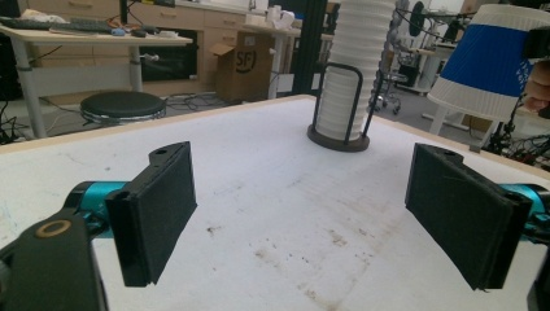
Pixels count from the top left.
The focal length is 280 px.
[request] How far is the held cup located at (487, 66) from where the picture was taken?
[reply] 9.7 in or so.
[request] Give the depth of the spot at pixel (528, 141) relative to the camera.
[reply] Roughly 84.7 in from the viewpoint.
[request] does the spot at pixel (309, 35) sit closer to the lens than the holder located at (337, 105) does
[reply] no
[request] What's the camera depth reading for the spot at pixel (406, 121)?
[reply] 118.0 in or so.
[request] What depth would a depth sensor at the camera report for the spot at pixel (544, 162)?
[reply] The camera is 84.0 in from the spot at pixel (544, 162).
